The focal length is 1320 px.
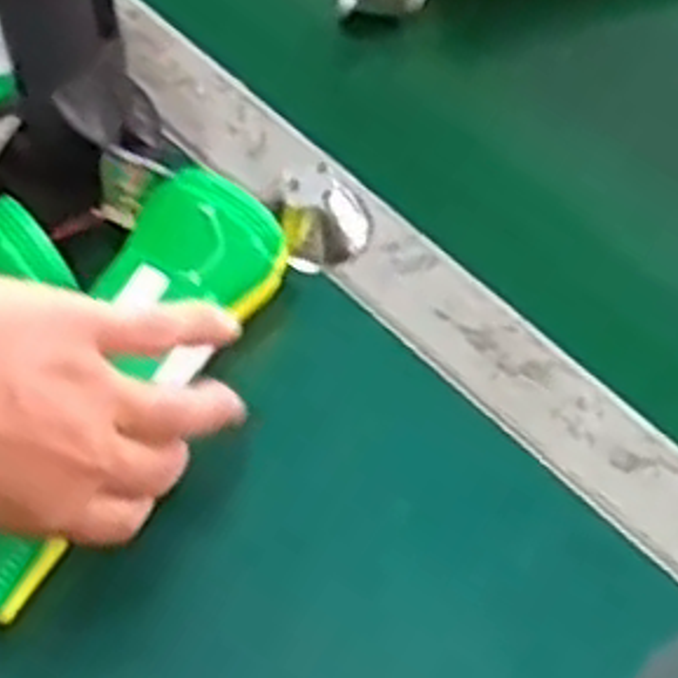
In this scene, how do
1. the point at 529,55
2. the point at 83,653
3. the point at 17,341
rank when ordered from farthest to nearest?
1. the point at 529,55
2. the point at 83,653
3. the point at 17,341

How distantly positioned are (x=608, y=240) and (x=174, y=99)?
0.233 m

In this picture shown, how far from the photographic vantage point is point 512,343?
48.7 cm

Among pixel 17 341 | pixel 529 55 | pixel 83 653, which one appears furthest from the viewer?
pixel 529 55

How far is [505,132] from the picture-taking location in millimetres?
648

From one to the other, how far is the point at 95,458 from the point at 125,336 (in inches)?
1.47

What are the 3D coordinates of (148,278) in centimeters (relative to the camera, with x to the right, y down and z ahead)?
(-6.4, -2.0, 44.9)

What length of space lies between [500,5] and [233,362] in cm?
25.1

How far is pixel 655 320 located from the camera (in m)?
0.653

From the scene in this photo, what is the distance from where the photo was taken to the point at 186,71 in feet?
1.842

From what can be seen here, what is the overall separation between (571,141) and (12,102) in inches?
11.53

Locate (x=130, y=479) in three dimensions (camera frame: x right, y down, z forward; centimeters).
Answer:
(-6.3, 4.2, 39.7)

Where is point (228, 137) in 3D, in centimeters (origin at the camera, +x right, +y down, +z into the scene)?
(-4.4, -8.1, 53.9)

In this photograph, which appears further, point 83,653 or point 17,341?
point 83,653

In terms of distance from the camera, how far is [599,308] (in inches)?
25.80

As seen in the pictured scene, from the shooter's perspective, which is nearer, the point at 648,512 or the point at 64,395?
the point at 64,395

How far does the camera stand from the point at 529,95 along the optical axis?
0.645 meters

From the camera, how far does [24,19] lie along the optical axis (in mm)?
444

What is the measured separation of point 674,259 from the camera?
65.3 centimetres

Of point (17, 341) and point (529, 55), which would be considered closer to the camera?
point (17, 341)

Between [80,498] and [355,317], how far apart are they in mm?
140

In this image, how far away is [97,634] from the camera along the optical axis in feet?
1.396

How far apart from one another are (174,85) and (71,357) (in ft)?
0.713
